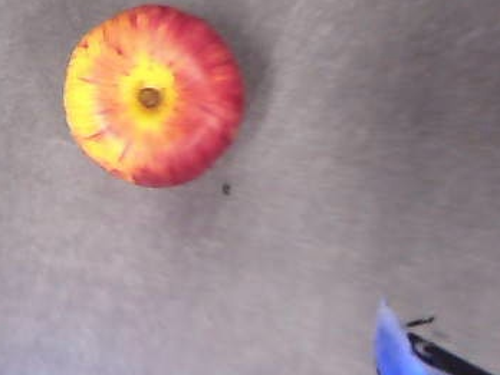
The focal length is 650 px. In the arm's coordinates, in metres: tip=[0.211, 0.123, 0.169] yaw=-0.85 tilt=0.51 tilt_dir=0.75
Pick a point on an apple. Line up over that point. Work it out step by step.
Apple: pixel (154, 81)
Going straight down, the gripper lands at: (159, 319)
Gap right in the image: about -0.002 m
Gap up in the image: about 0.090 m
Image right, in the arm's axes = (cos(yaw), sin(yaw)) = (cos(-0.85), sin(-0.85)) = (0.660, -0.751)
Image up, in the arm's axes = (-sin(yaw), cos(yaw)) = (0.751, 0.660)
Move = gap right * image right + gap up * image up = -0.002 * (0.660, -0.751) + 0.090 * (0.751, 0.660) = (0.066, 0.061) m
Target = tip + move = (0.211, 0.123) + (0.066, 0.061) = (0.277, 0.184) m
Distance to move = sqrt(0.066^2 + 0.061^2) = 0.090 m
Lined up before moving (within 0.02 m)? 0.090 >= 0.02, so no
